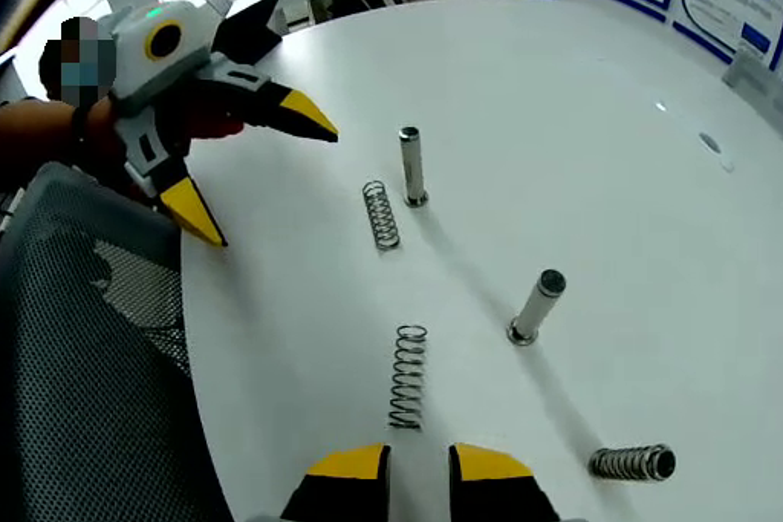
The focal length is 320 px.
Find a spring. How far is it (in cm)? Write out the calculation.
Location: (409, 345)
Edges: (404, 427), (411, 324)
Size in pixels = sqrt((411 - 404)**2 + (427 - 324)**2) = 103 px
Real size ~ 5.5 cm
Depth = focal length * real size / size in pixels = 320 * 5.5 / 103 = 17.1 cm
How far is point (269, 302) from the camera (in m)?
0.190
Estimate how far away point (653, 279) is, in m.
0.179
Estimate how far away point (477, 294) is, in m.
0.183
